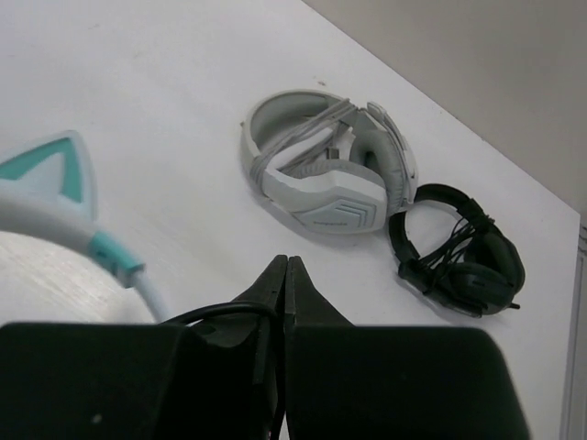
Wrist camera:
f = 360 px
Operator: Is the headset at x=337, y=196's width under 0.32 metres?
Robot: yes
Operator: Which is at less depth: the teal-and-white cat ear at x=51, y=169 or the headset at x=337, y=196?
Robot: teal-and-white cat ear
